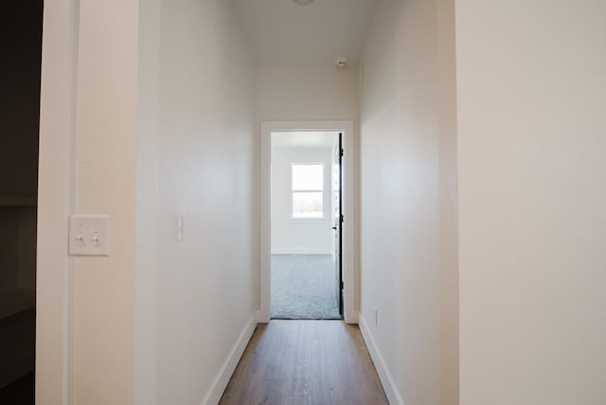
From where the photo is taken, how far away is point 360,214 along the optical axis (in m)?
2.95

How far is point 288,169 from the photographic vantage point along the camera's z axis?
707 cm

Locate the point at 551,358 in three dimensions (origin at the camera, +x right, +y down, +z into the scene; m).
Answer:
(0.79, 0.50, 0.89)

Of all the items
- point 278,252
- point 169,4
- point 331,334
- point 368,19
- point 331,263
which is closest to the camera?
point 169,4

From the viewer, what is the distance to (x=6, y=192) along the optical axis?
1.67 metres

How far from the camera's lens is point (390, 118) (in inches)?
70.9

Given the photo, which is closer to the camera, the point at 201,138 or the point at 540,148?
the point at 540,148

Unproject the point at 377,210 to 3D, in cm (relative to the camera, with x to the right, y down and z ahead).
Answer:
(58, 6, 217)

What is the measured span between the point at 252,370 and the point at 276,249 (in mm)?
4955

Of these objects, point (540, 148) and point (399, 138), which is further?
point (399, 138)

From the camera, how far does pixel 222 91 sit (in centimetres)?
191

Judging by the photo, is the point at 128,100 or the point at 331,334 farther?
the point at 331,334

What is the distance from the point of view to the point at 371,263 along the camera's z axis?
239cm

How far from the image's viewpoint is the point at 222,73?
6.19 feet

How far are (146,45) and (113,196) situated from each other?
1.53 ft

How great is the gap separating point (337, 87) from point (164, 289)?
2.70 m

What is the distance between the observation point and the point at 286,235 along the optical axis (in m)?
7.14

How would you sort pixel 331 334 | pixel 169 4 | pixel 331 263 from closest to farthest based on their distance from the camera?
pixel 169 4 < pixel 331 334 < pixel 331 263

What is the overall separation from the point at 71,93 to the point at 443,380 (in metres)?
1.48

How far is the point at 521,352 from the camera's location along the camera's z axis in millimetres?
883

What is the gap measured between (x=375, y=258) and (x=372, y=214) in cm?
36

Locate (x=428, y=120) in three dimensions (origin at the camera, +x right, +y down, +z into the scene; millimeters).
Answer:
(545, -354, 1212)

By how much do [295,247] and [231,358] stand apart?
506 centimetres
